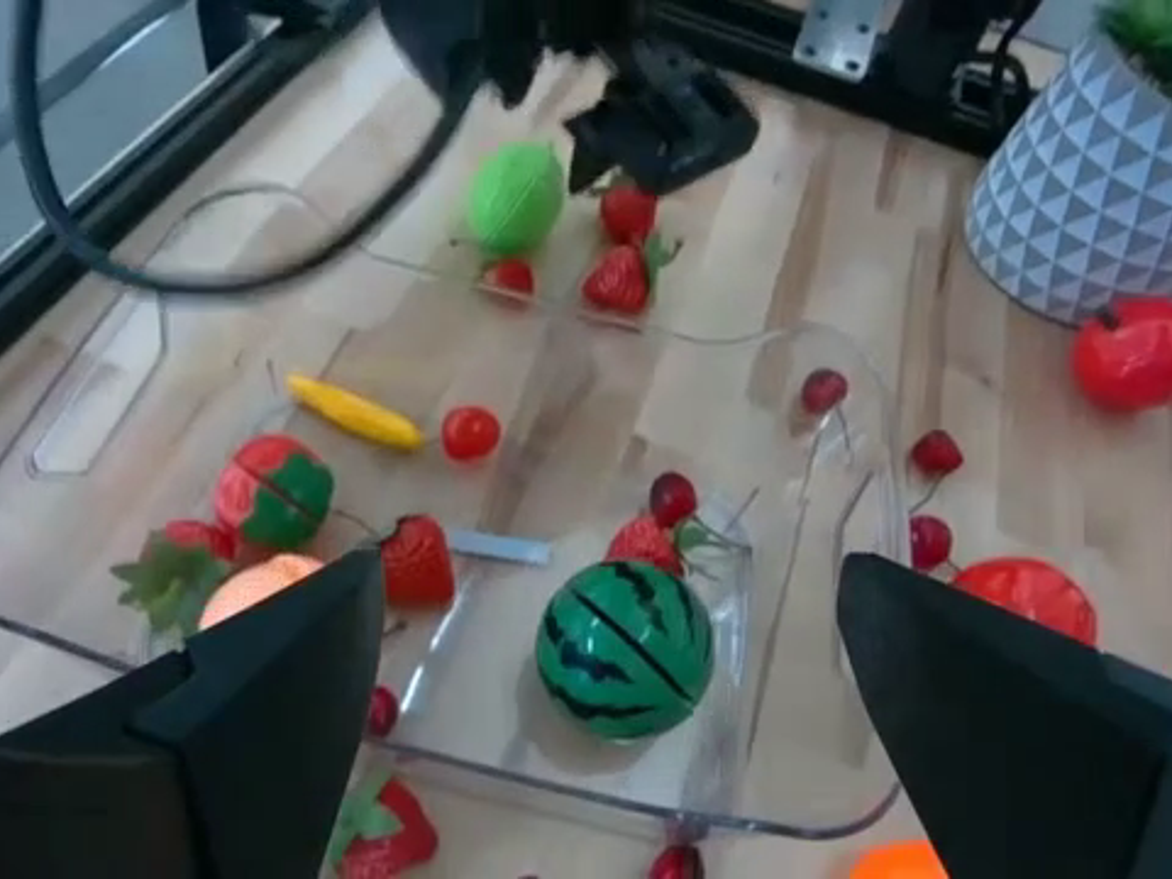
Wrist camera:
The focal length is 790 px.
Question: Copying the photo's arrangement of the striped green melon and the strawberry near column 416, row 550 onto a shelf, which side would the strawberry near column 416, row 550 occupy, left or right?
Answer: left

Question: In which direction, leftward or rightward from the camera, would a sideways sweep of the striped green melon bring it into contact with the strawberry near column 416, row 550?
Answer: leftward

